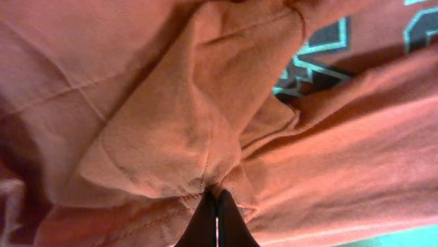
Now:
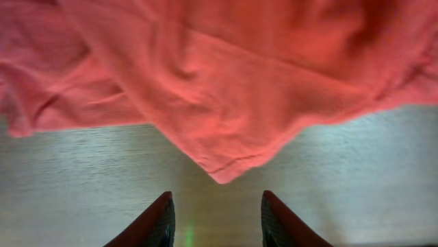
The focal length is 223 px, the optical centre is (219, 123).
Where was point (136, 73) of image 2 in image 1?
out of view
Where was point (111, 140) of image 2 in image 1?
out of view
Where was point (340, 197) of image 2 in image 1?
out of view
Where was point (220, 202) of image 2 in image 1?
out of view
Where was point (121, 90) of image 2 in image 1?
out of view
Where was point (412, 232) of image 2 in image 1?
out of view
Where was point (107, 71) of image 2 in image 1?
out of view
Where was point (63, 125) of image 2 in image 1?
out of view
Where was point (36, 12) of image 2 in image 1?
out of view
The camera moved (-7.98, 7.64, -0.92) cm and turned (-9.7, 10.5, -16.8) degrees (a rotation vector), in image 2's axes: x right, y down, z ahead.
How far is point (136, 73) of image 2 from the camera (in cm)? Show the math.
In image 1: out of view, so can't triangulate
Depth by eye ≈ 14.4 cm
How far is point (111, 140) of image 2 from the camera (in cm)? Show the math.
In image 1: out of view, so can't triangulate
Depth by eye ≈ 18.9 cm
